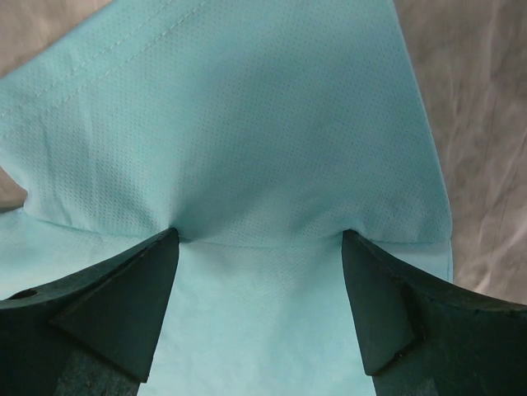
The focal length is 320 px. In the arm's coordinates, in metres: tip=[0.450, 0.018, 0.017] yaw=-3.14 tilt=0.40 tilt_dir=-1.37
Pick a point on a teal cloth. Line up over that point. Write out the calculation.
Teal cloth: at (258, 127)
Going straight down, the gripper lands at: (258, 236)
Error right in the picture ≈ 0.001 m
Error up in the picture ≈ 0.051 m
Picture right, in the arm's axes = (cos(yaw), sin(yaw)) = (cos(-3.14), sin(-3.14)) = (-1.000, -0.002)
Picture up, in the arm's axes = (-sin(yaw), cos(yaw)) = (0.002, -1.000)
Move = error right × picture right + error up × picture up = 0.001 × (-1.000, -0.002) + 0.051 × (0.002, -1.000) = (-0.001, -0.051) m
Goal = tip + move = (0.450, 0.018) + (-0.001, -0.051) = (0.449, -0.033) m
Distance to move = √((-0.001)² + (-0.051)²) = 0.051 m
Lined up already (within 0.02 m)? 0.051 ≥ 0.02, so no
